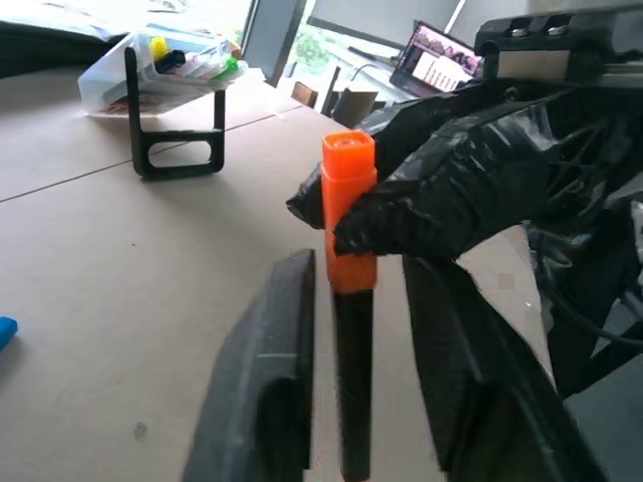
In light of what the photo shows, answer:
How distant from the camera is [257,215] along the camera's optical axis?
330mm

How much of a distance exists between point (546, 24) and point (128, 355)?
0.683 feet

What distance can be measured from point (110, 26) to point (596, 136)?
0.463 m

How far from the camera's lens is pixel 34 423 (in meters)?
0.152

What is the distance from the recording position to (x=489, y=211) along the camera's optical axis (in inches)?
3.11

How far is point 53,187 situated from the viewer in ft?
0.845

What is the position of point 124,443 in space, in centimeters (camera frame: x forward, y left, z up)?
(15.9, 8.0, -8.2)

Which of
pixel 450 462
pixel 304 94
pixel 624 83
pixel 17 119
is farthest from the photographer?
pixel 304 94

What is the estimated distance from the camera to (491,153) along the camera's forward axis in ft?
0.258

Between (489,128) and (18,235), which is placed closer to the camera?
(489,128)

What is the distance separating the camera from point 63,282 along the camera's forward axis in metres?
0.206

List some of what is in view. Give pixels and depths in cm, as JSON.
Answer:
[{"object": "pen holder", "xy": [171, 80], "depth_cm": 27.8}]

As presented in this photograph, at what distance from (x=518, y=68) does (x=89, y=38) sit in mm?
401

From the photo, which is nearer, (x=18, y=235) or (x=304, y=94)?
(x=18, y=235)

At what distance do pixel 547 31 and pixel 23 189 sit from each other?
28.4 cm

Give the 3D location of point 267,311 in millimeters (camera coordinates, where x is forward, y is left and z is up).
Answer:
(74, 10, -13)

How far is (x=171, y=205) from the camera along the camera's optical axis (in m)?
0.295

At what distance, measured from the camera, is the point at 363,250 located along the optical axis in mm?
74
